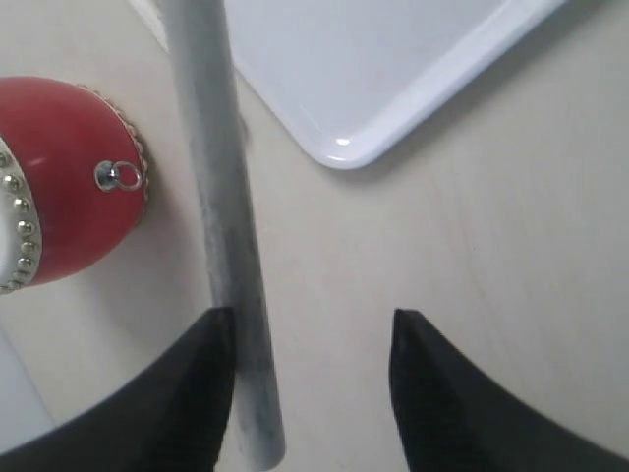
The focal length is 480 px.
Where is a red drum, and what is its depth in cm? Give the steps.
Pixel: (73, 164)
Edge pixels: (73, 86), (73, 272)
Size in the image = 272 − 86 = 186 px
Physical size ≈ 11.9 cm
Distance = focal length × physical size ÷ size in the image = 480 × 11.9 ÷ 186 = 30.7 cm
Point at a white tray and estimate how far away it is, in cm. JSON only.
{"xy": [350, 73], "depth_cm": 26.2}
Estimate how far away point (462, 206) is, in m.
0.265
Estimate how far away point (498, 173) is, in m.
0.251
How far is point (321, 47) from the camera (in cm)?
26.4
